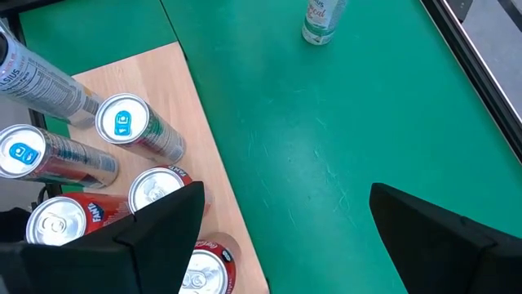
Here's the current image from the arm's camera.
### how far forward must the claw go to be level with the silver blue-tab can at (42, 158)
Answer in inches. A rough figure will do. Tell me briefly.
Around 5 inches forward.

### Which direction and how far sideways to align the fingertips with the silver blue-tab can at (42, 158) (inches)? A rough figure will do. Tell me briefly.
Roughly 9 inches left.

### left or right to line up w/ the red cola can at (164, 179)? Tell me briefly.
Left, I think.

